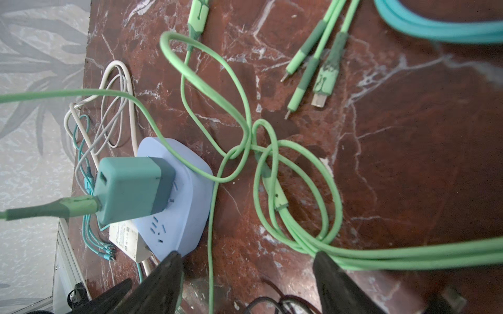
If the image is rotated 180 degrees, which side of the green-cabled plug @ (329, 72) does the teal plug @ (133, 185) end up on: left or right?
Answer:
right
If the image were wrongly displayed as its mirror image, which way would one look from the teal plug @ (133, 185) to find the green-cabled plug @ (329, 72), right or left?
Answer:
left
